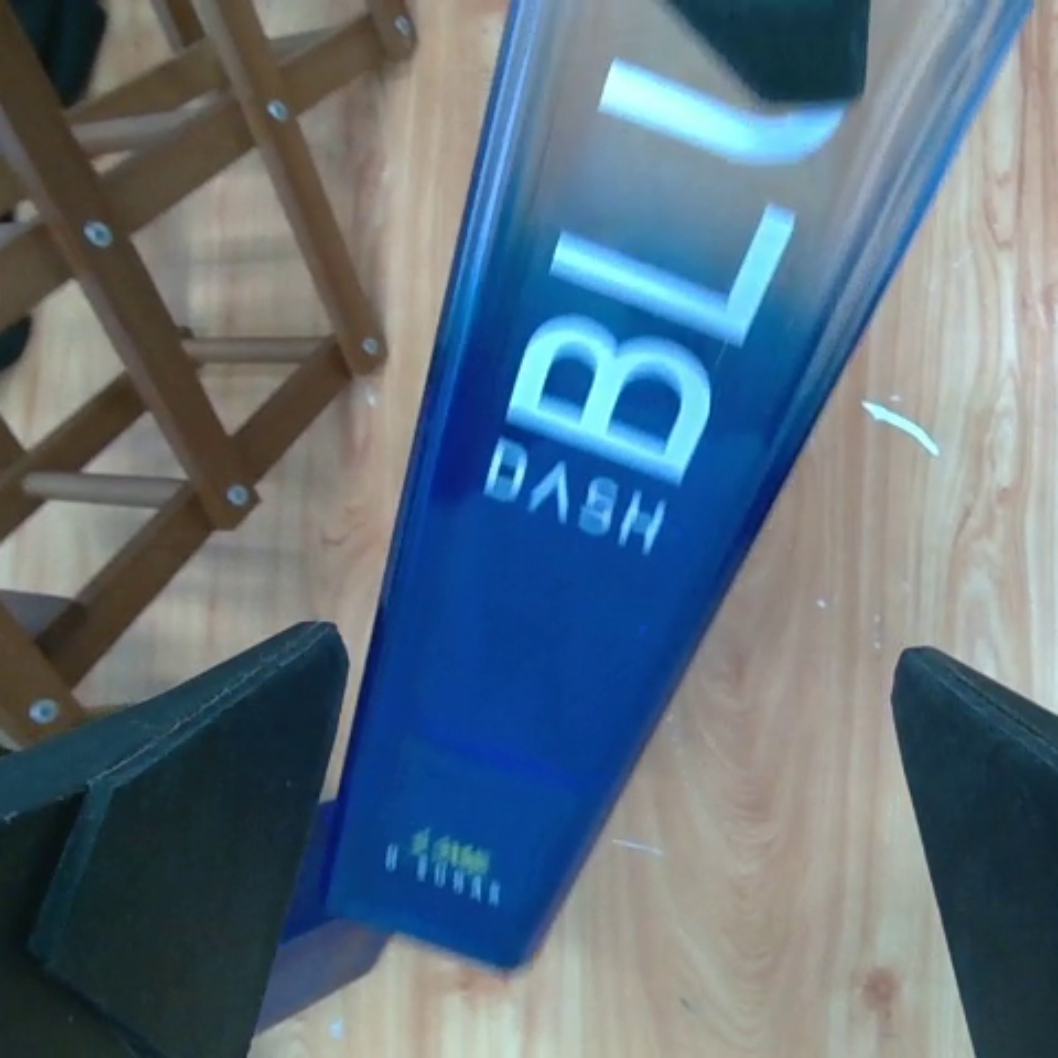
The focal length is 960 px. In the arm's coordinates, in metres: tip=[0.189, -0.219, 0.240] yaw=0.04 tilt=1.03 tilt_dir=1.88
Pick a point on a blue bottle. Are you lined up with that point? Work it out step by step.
Blue bottle: at (704, 186)
Spot straight below the gripper: (627, 656)
Offset right in the image: about 0.024 m
Offset up in the image: about 0.059 m
Image right, in the arm's axes = (cos(yaw), sin(yaw)) = (cos(0.04), sin(0.04)) = (0.999, 0.040)
Image up, in the arm's axes = (-sin(yaw), cos(yaw)) = (-0.040, 0.999)
Move = offset right * image right + offset up * image up = 0.024 * (0.999, 0.040) + 0.059 * (-0.040, 0.999) = (0.022, 0.060) m
Target = tip + move = (0.189, -0.219) + (0.022, 0.060) = (0.211, -0.159) m
Distance to move = sqrt(0.022^2 + 0.060^2) = 0.064 m
Lined up (within 0.02 m)? 0.064 >= 0.02, so no
